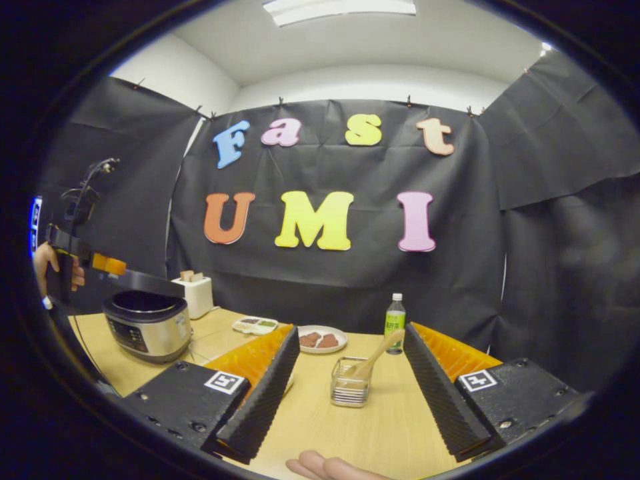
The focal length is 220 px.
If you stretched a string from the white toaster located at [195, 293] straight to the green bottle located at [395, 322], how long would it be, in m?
0.744m
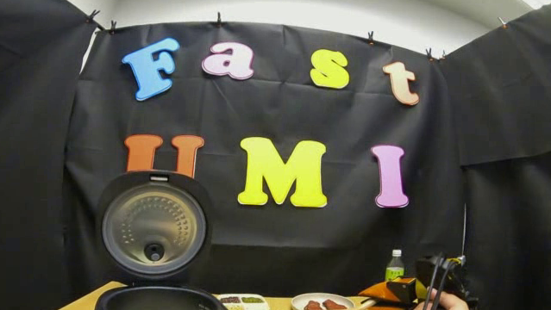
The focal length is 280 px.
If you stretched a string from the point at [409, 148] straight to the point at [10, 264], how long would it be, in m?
1.616m
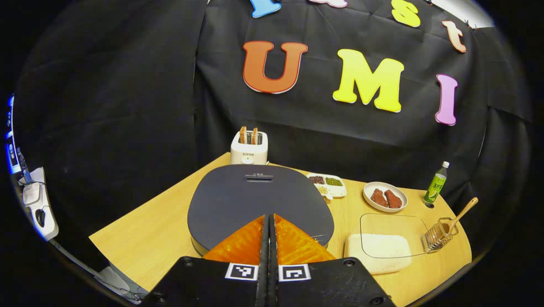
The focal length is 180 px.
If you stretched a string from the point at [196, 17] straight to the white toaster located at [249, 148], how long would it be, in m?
0.873m
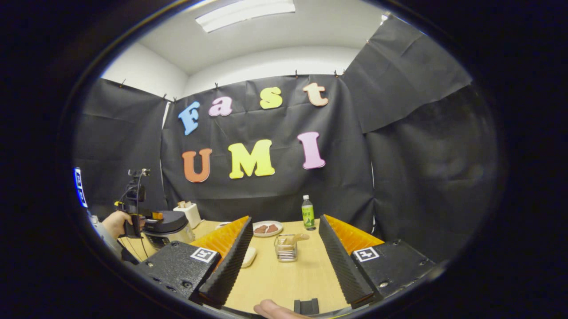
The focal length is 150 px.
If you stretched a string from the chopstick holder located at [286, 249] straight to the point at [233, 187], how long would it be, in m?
0.753m
